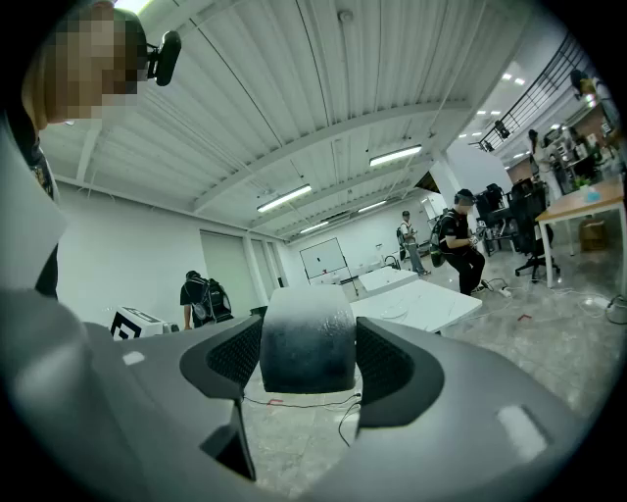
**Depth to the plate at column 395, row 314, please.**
Approximately 0.71 m

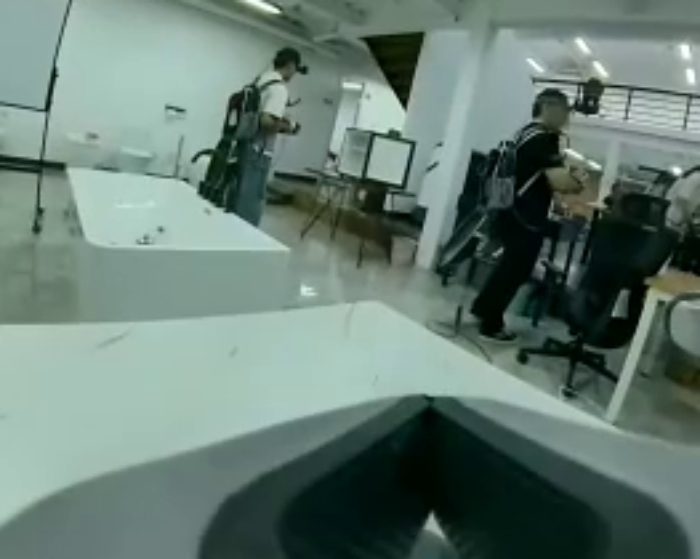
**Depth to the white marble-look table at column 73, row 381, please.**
Approximately 0.38 m

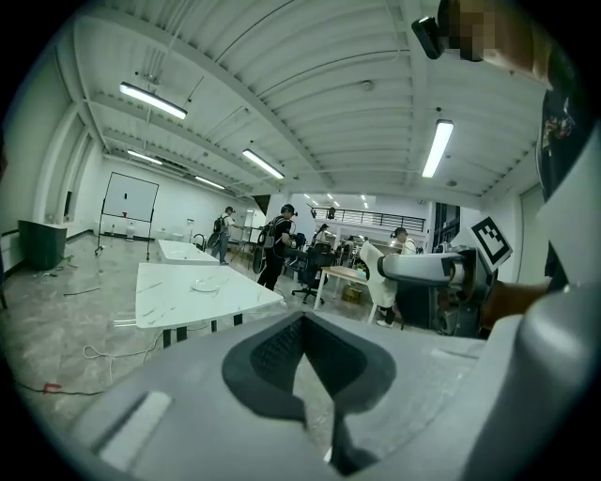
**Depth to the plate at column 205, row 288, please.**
Approximately 0.65 m

